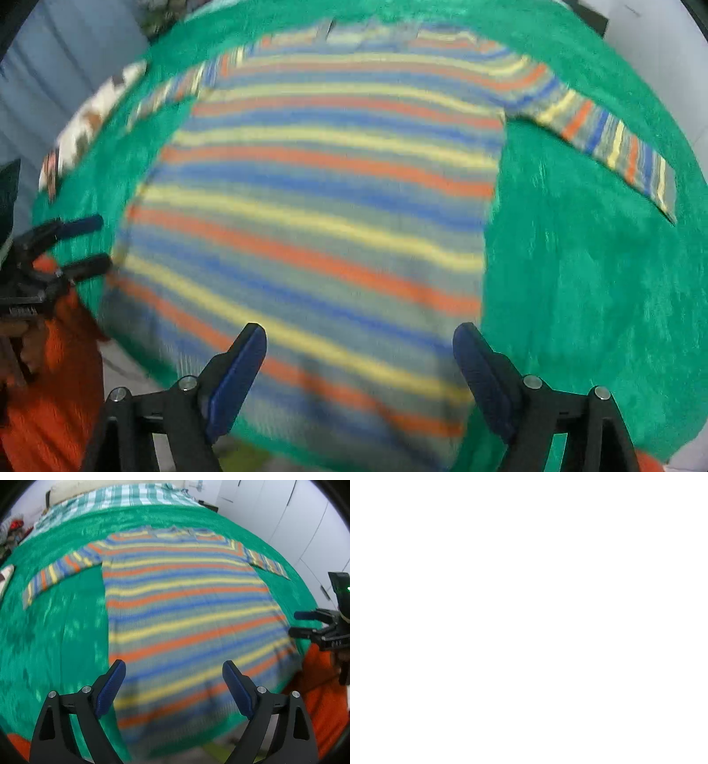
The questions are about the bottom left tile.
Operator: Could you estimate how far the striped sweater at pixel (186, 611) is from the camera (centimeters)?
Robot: Around 21.6 cm.
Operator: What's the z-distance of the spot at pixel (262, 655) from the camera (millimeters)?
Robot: Around 202 mm.
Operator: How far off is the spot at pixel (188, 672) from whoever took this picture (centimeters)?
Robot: Around 16.9 cm.
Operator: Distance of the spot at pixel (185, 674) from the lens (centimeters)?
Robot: Around 16.8 cm.
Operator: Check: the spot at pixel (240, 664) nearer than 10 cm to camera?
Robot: No.
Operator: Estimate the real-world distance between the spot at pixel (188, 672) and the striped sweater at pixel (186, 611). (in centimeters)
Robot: Around 9.8 cm.
